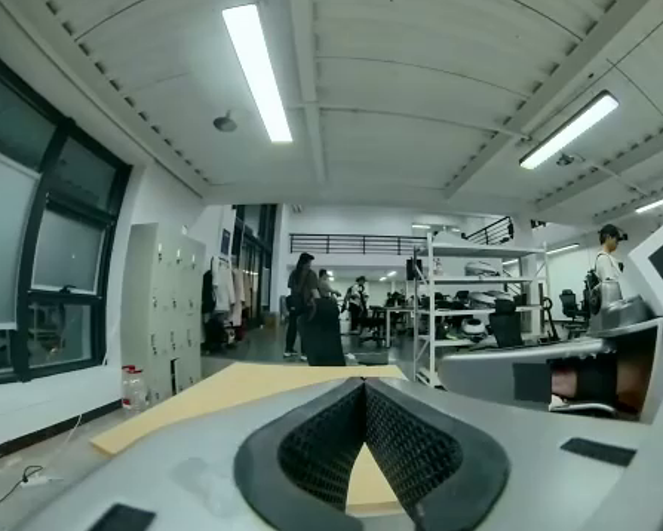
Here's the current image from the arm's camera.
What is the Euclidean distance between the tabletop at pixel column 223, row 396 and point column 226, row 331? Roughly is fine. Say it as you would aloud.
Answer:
two hundred ninety-three centimetres
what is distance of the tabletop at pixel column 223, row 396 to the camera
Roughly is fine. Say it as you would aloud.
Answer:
eighty-one centimetres
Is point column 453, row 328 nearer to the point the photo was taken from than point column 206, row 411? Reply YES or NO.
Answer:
NO
